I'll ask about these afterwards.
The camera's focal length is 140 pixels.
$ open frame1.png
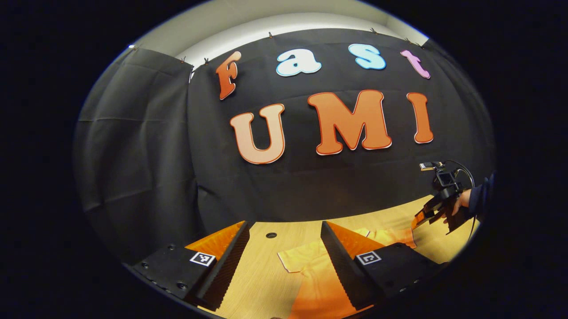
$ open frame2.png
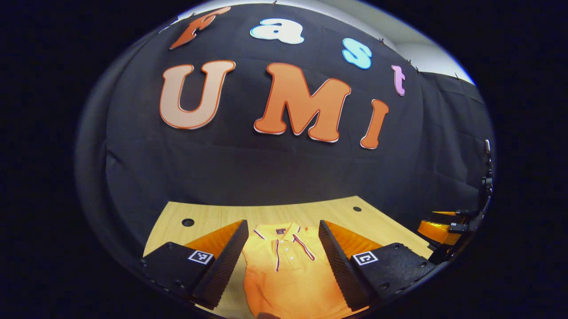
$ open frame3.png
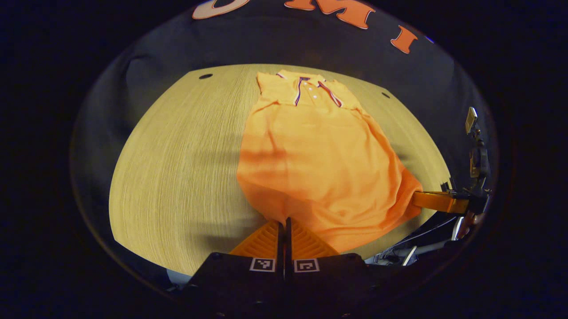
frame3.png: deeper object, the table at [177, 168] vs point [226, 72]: Point [226, 72].
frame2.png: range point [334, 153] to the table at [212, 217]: 67.3 cm.
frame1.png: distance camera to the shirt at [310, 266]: 36.6 cm.
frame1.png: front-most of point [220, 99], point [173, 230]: Point [173, 230].
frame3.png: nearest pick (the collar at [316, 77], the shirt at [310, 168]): The shirt.
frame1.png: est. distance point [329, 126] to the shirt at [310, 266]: 66.8 cm.
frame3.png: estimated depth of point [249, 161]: 20.8 cm.
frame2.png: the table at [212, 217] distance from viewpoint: 52.8 cm.
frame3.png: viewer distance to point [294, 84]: 35.0 cm.
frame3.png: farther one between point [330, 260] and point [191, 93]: Point [191, 93].
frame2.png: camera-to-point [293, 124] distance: 54.4 cm.
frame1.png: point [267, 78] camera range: 63.5 cm.
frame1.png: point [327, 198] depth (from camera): 69.2 cm.
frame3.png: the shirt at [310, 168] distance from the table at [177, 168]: 21.6 cm.
